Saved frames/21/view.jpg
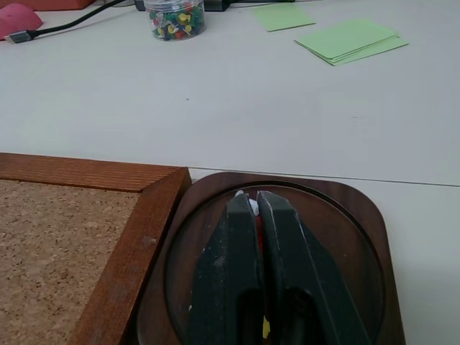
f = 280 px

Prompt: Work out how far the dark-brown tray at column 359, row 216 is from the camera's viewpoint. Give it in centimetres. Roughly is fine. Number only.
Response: 12

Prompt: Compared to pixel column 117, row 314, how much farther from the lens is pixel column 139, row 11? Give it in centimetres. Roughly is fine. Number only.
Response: 29

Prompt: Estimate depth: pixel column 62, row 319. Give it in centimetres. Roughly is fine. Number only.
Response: 11

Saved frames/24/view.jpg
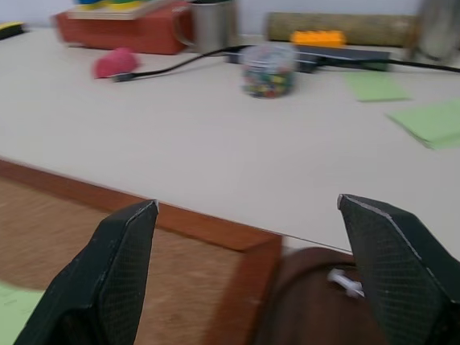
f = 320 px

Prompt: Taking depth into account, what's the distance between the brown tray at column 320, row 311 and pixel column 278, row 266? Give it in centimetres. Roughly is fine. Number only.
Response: 3

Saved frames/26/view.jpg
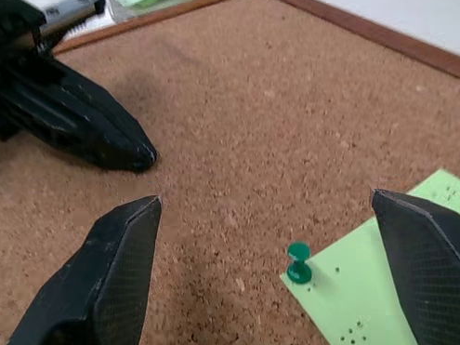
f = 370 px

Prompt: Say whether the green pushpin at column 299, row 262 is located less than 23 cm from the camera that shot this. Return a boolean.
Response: True

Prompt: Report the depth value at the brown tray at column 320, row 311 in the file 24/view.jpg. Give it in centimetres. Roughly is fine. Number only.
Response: 15

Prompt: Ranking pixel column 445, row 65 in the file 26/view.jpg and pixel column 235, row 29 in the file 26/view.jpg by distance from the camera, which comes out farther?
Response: pixel column 235, row 29 in the file 26/view.jpg

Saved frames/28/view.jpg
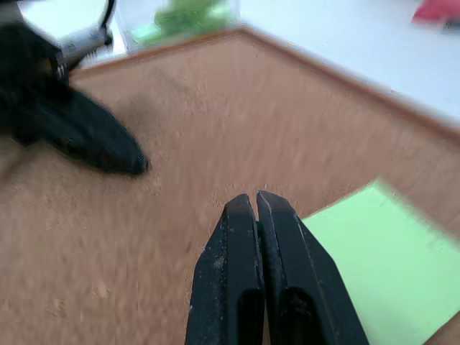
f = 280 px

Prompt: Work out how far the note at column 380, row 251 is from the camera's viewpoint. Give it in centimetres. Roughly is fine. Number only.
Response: 12

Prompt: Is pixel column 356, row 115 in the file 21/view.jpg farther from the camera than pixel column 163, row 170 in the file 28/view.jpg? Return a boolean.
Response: True

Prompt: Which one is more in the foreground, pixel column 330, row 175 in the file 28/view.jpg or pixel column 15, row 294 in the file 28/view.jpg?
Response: pixel column 15, row 294 in the file 28/view.jpg

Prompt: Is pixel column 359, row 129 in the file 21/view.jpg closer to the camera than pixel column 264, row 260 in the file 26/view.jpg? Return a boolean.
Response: False

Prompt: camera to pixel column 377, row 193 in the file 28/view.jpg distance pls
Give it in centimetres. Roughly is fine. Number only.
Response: 14

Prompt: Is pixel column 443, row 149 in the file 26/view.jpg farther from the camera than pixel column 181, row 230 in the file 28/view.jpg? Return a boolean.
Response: True

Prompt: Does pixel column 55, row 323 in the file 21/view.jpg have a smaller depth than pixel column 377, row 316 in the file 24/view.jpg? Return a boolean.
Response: False

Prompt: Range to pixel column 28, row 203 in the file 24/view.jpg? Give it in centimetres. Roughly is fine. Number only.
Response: 22

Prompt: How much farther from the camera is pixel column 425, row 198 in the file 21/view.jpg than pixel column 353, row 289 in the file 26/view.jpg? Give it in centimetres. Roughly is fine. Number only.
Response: 3

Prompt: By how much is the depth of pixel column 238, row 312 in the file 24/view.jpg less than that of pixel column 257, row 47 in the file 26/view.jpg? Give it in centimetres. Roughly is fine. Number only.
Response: 9

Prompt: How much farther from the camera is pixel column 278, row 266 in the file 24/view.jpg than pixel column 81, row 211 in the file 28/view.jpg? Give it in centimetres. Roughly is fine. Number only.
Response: 2

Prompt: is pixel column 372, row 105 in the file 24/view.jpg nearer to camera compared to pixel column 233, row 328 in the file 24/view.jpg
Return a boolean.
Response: False

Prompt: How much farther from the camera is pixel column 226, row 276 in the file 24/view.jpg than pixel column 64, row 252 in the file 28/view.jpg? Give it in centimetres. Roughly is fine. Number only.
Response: 3

